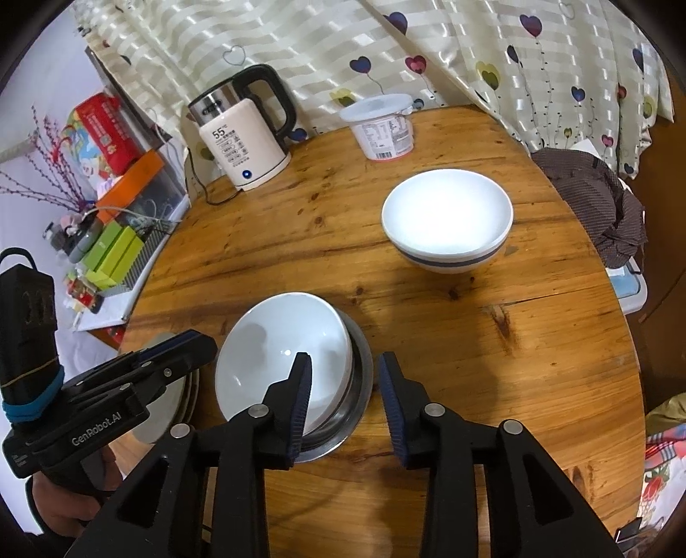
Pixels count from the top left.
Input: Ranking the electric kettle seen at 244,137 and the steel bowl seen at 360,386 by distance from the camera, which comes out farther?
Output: The electric kettle is the farther one.
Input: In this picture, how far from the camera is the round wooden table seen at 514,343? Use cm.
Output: Roughly 17.3 cm from the viewpoint.
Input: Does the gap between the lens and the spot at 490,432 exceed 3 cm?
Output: yes
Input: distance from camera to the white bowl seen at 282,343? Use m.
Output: Depth: 0.182 m.
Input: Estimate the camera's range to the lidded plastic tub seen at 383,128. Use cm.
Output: About 32.6 cm.
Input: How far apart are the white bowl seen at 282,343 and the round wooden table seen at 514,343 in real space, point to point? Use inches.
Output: 7.0 in
